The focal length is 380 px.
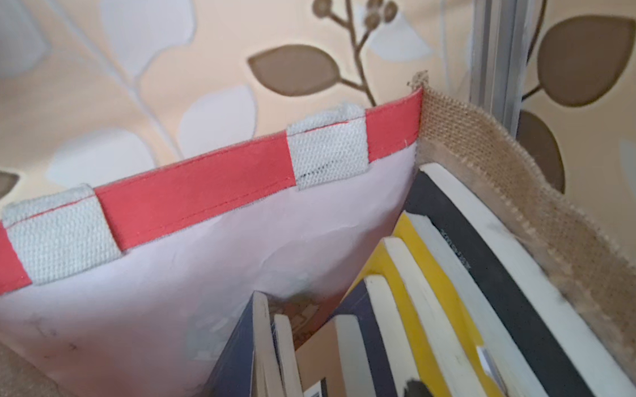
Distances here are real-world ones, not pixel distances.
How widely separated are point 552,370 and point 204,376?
215 millimetres

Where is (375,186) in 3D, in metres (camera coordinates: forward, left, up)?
(0.210, -0.031, 0.006)

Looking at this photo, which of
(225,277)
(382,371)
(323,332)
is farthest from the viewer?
(225,277)

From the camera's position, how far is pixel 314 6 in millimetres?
303

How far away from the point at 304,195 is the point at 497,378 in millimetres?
112

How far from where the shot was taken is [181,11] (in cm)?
27.2

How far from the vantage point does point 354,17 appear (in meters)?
0.319

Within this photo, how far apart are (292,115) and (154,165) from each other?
0.129 meters

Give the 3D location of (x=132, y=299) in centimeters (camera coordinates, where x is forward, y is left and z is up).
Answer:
(20.0, 9.9, -5.0)

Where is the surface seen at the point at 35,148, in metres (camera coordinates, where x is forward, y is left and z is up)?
(0.289, 0.221, 0.037)

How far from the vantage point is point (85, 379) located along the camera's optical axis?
0.724ft

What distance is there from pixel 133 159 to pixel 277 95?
13.5 cm

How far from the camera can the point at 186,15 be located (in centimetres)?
27.4

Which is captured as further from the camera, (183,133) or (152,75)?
(183,133)

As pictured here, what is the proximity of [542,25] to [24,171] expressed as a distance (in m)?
0.447

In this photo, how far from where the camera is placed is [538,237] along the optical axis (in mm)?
153

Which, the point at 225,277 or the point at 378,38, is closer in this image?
the point at 225,277

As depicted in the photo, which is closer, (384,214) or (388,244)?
(388,244)

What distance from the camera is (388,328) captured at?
0.172m

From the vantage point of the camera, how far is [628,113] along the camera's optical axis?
293mm

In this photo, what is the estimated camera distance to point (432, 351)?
160 mm

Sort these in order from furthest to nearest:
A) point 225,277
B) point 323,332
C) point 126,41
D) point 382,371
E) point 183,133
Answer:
point 183,133 > point 126,41 > point 225,277 > point 323,332 > point 382,371

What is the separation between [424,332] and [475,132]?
0.282 ft
